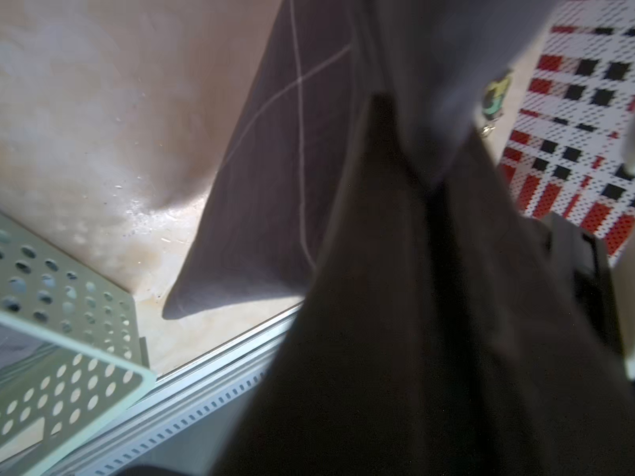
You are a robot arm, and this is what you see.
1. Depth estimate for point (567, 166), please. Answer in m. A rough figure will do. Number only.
0.50
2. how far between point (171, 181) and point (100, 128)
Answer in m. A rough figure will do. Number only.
0.06
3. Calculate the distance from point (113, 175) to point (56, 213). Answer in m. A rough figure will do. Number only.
0.05
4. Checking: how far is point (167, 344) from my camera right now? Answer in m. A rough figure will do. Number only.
0.29
